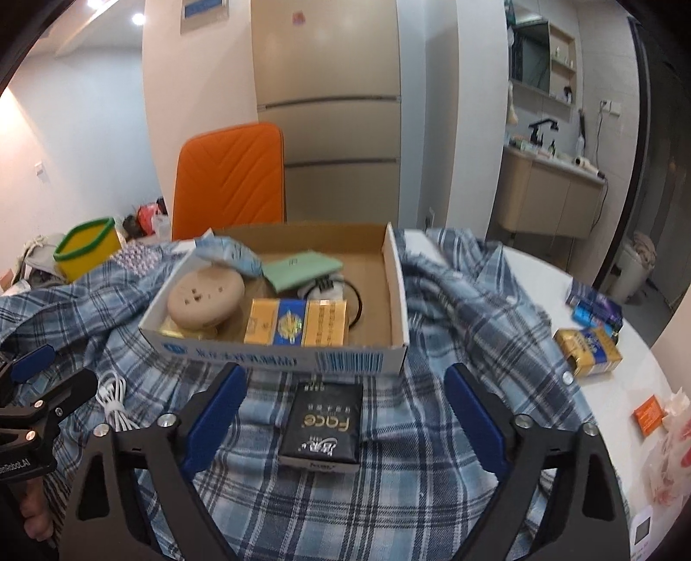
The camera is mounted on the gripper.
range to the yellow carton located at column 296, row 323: 213 mm
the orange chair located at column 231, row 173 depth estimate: 534 mm
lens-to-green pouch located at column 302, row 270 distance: 262 mm
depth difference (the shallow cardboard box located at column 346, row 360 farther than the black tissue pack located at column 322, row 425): 42 mm
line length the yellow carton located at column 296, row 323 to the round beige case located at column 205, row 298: 91 mm
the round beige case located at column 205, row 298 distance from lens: 221 mm
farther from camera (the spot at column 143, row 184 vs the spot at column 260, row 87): the spot at column 143, row 184
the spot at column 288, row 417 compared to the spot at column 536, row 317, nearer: the spot at column 288, row 417
